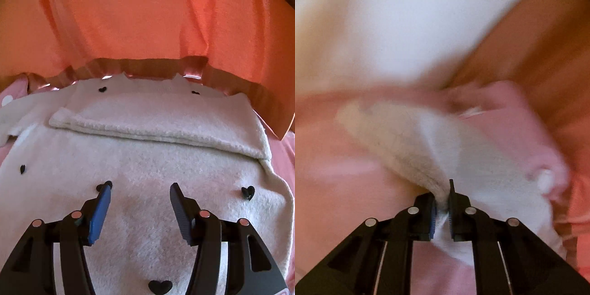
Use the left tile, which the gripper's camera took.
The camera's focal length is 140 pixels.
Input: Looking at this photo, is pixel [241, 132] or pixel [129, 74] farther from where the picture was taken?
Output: Pixel [129, 74]
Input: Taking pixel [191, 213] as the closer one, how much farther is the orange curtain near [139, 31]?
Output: 0.134 m
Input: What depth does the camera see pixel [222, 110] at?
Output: 0.233 m
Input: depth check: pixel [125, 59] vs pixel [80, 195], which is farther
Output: Pixel [125, 59]
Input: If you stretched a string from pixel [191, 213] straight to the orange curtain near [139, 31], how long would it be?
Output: 0.309 m
